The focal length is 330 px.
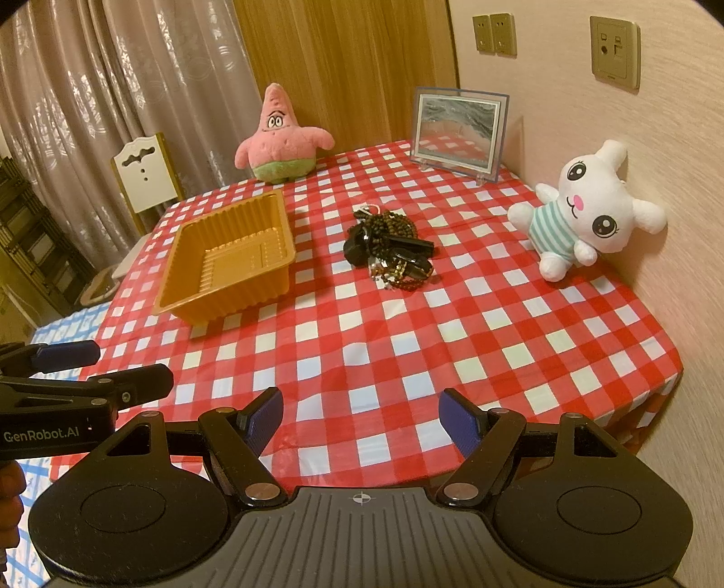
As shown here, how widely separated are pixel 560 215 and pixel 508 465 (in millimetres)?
373

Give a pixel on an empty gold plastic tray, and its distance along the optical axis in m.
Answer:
(231, 263), 0.552 m

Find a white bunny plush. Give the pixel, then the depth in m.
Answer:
(588,212), 0.304 m

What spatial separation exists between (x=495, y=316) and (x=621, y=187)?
0.22 meters

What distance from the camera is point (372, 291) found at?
43.6 centimetres

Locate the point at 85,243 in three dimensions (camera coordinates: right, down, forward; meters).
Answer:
(-1.865, -0.465, 1.694)

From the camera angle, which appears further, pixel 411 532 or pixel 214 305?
pixel 214 305

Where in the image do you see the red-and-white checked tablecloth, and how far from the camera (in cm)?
(383, 343), 37.2 cm

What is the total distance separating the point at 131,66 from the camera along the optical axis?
104.5cm

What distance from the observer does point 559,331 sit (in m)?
0.33

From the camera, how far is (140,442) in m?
0.07

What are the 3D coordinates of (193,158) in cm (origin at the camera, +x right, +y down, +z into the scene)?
(-88.9, -81.5, 151.0)

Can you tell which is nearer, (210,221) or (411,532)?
(411,532)

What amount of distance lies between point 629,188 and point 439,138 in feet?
1.36

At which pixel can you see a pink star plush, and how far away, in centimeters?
(279, 139), 67.9 centimeters

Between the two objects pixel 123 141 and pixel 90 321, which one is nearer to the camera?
pixel 90 321

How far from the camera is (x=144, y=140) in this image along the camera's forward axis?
4.260 feet

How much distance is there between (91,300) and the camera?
159.9 centimetres

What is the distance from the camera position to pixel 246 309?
0.47 meters

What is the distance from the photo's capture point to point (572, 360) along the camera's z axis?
0.985ft

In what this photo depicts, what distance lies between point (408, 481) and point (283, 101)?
31.03 inches
